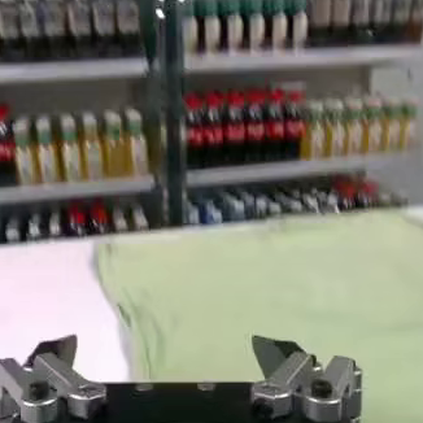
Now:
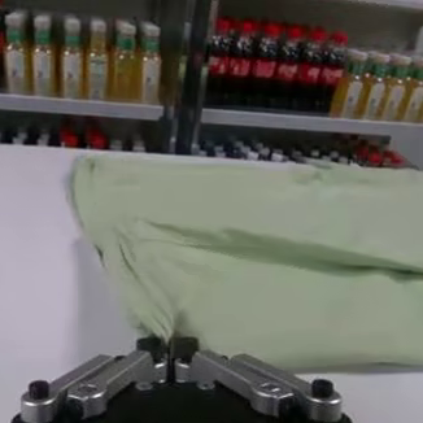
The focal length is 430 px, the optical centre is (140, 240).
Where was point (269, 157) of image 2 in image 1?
[254, 206]
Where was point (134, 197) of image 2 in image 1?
[125, 269]
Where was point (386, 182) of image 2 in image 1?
[321, 225]
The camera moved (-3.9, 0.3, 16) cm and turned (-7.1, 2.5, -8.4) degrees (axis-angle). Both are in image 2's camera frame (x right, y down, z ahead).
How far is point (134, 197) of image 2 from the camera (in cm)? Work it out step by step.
Same point in image 1: (125, 269)
Lens distortion: small
Corrected for the turn = (125, 269) rotated by (7.1, -2.5, 8.4) degrees = (106, 212)
Disparity in x = 106 - 134 = -28 px
Pixels from centre = 106 - 140 = -34 px
Depth = (focal length · move right - pixels from centre · move ahead) / disparity = (430 · (-3.9) - (-34) · 16) / (-28) = (-1677 - (-544)) / (-28) = -1133 / (-28) = 40.5 cm
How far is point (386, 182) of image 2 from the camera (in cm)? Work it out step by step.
Same point in image 1: (321, 225)
Lens distortion: small
Corrected for the turn = (321, 225) rotated by (7.1, -2.5, 8.4) degrees = (305, 197)
Disparity in x = 305 - 386 = -81 px
Pixels from centre = 305 - 140 = 165 px
Depth = (focal length · move right - pixels from centre · move ahead) / disparity = (430 · (-3.9) - 165 · 16) / (-81) = (-1677 - 2640) / (-81) = -4317 / (-81) = 53.3 cm
